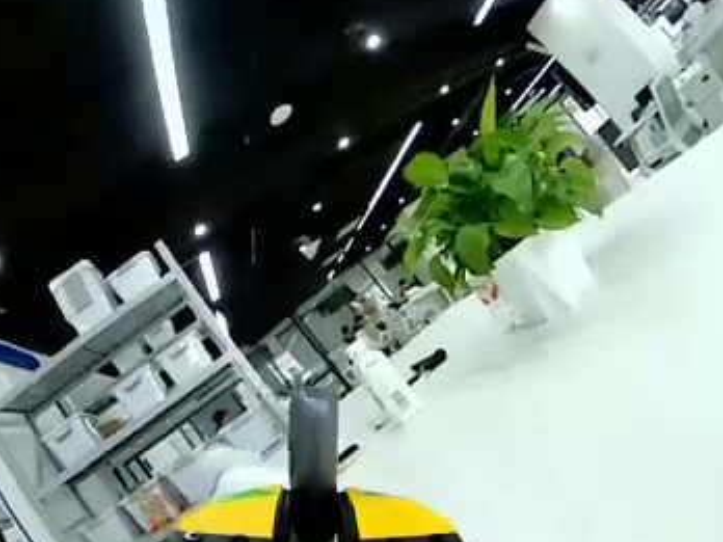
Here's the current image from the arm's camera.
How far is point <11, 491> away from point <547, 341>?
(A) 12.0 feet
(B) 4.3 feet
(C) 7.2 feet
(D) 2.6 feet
C

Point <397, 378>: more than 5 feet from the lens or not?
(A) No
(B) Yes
A

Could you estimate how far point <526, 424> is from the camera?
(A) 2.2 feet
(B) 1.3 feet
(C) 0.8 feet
B

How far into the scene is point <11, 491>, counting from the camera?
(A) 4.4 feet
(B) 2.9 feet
A

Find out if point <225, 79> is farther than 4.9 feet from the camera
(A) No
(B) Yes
B

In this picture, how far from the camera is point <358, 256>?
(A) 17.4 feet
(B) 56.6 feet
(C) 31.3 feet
A

